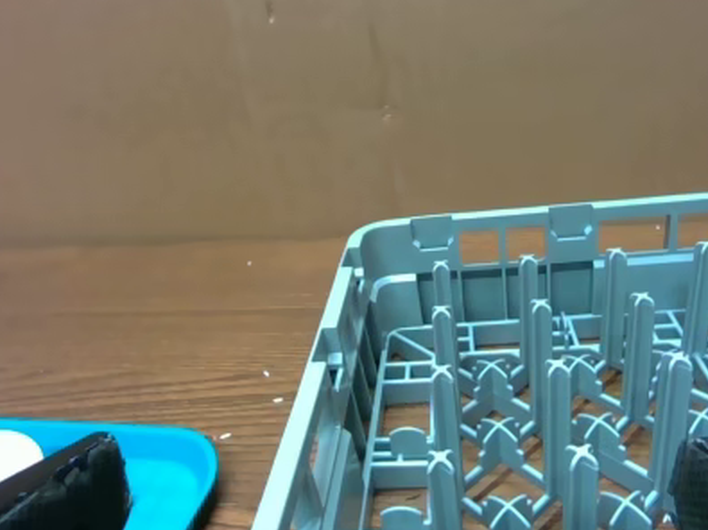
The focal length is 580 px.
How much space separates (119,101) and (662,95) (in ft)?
1.85

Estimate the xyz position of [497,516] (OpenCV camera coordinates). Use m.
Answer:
(0.064, 0.112, 0.257)

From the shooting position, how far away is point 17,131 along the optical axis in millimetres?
711

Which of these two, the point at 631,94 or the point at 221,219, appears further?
the point at 221,219

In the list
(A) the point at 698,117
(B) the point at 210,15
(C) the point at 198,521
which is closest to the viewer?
(C) the point at 198,521

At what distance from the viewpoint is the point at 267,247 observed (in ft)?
2.19

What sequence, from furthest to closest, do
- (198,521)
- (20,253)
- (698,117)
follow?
(20,253) > (698,117) > (198,521)

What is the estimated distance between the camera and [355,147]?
612mm

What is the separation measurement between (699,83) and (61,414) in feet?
1.96

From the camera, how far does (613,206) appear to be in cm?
37.4

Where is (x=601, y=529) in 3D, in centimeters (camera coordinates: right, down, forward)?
(11.8, 12.6, 27.0)

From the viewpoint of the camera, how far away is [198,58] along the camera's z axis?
2.008ft

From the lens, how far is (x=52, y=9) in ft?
2.07

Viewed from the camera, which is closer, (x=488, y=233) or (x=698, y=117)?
(x=488, y=233)

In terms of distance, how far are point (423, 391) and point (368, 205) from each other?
29.9 cm

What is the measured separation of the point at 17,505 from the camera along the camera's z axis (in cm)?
7.3

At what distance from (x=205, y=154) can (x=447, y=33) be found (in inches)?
11.68

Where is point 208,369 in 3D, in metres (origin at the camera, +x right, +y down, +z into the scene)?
(-0.112, 0.081, 0.464)

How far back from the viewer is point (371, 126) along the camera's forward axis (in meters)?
0.60

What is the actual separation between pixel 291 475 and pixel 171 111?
1.737ft

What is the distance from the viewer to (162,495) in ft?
1.15

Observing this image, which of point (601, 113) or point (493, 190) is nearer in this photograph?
point (601, 113)

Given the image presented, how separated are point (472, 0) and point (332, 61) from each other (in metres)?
0.15
